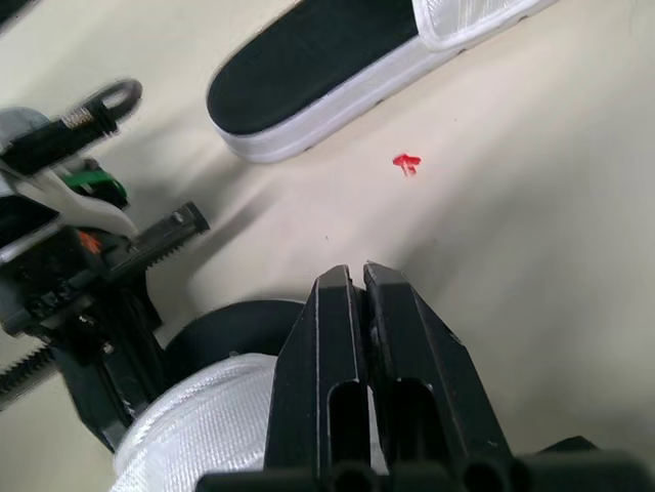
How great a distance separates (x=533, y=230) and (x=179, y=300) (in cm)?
15.6

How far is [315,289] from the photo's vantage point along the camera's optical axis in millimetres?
85

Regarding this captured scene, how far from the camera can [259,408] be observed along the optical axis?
9.6 centimetres

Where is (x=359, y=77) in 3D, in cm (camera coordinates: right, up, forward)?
(1.6, 8.6, 19.7)

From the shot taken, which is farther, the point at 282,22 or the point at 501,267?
the point at 282,22

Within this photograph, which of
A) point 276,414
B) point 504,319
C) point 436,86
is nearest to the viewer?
point 276,414

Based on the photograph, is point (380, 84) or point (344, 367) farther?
point (380, 84)

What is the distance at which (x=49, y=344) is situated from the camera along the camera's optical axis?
0.148 meters

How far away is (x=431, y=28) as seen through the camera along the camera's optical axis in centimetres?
18.7

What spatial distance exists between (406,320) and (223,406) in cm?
5.5

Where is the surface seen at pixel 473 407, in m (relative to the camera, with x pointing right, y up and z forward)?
(0.022, -0.024, 0.060)

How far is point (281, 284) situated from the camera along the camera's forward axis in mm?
175

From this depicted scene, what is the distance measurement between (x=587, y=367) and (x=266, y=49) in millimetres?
213

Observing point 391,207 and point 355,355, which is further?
point 391,207

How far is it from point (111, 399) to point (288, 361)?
0.345 ft

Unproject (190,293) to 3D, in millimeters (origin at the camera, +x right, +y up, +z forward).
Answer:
(-64, -20, 189)

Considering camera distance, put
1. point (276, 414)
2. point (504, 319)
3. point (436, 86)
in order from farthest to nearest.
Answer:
1. point (436, 86)
2. point (504, 319)
3. point (276, 414)

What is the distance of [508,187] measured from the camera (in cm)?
15.9

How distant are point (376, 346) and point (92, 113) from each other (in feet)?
0.439

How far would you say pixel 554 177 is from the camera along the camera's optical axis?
0.507 ft

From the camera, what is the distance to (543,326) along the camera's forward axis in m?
0.133

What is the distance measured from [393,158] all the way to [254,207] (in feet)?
0.236

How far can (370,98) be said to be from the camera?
20.4cm
